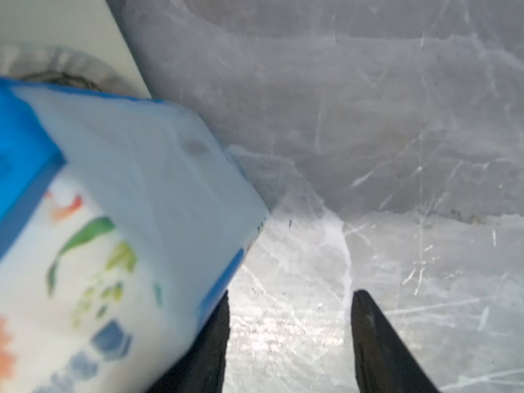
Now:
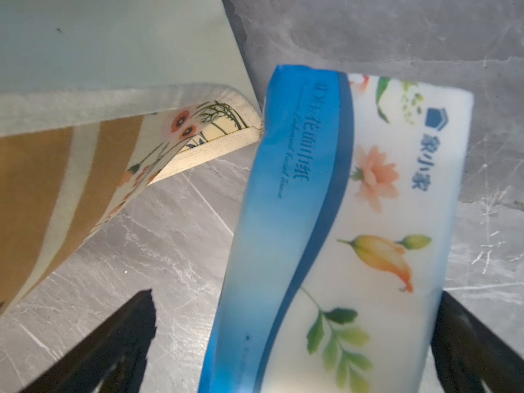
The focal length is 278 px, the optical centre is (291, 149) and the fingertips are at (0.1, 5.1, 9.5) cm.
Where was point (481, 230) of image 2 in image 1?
[414, 244]
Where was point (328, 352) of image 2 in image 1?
out of view
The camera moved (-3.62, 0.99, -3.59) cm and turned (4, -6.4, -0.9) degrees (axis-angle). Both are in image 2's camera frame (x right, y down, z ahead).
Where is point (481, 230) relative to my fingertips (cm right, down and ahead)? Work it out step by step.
Match in image 1: (414, 244)
Lens distortion: small
Without the rotation = (414, 244) rotated by (-4, 6.4, 0.9) degrees = (456, 275)
Parallax in y = 275 − 230 = 45 px
Pixels from centre = 275 − 149 = 126 px
Depth = (focal length × move down − pixels from centre × move ahead) ÷ parallax = (278 × 0.99 − 126 × (-3.59)) ÷ 45 = (275.22 − (-452.34)) ÷ 45 = 727.56 ÷ 45 = 16.2 cm
Right of the camera ≈ 11.1 cm
Down from the camera ≈ 4.4 cm
From the fingertips = (right, down, depth) − fingertips = (11.1, 4.4, 16.2) − (0.1, 5.1, 9.5) = (11.0, -0.7, 6.7) cm
Between the fingers? no
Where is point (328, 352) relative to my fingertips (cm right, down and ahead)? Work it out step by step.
Match in image 1: out of view, so can't triangulate
Depth ≈ 8.1 cm
Right of the camera ≈ 1.1 cm
Down from the camera ≈ 5.5 cm
From the fingertips = (right, down, depth) − fingertips = (1.1, 5.5, 8.1) − (0.1, 5.1, 9.5) = (1.0, 0.4, -1.4) cm
Between the fingers? yes
